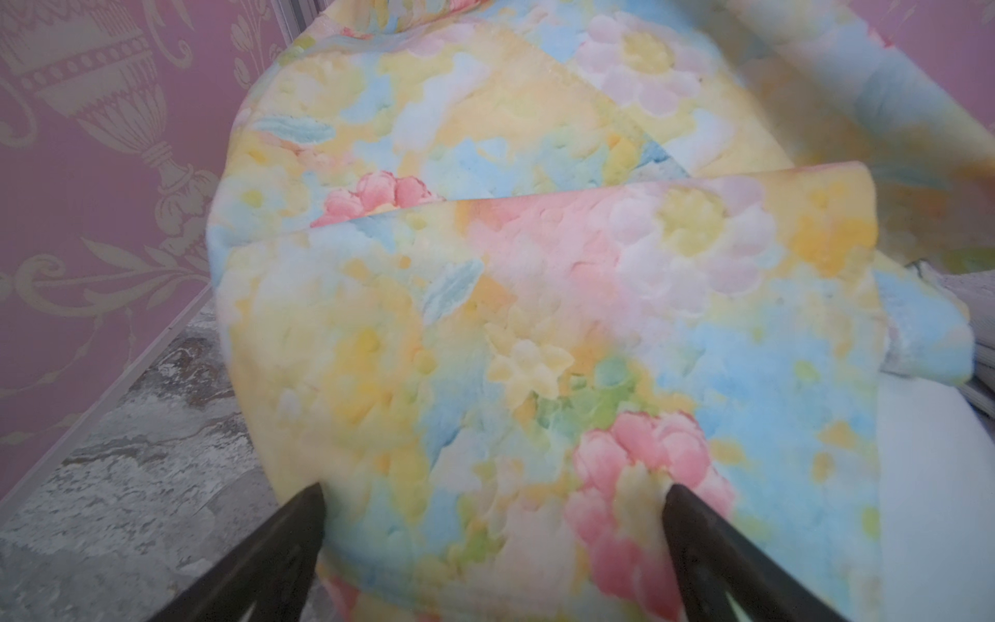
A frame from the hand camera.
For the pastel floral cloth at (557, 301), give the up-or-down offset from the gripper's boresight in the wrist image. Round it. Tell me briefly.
That's 4 centimeters up, gripper frame.

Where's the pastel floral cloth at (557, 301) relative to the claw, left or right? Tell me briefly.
Right, judging by the image.

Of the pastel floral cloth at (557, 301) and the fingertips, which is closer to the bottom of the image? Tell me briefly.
The fingertips are nearer the bottom of the image than the pastel floral cloth at (557, 301).

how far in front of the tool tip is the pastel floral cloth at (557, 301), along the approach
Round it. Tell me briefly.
Roughly 4 centimeters ahead of the tips.

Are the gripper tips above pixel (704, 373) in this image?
No.

